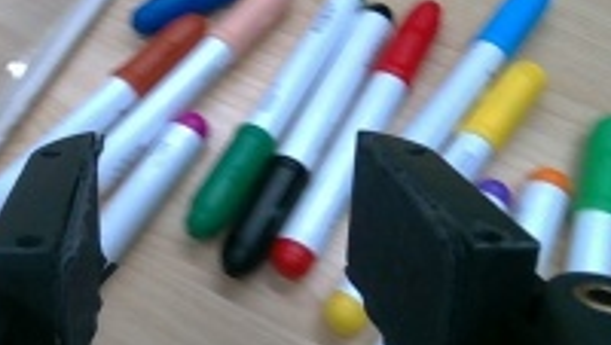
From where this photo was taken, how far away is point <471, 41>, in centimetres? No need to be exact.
30 centimetres
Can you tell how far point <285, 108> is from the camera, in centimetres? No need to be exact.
26 centimetres
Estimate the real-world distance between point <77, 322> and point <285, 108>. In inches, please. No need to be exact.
7 inches
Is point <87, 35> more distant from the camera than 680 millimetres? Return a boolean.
false
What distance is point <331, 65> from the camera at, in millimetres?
272 millimetres
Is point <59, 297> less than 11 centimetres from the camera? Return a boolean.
true
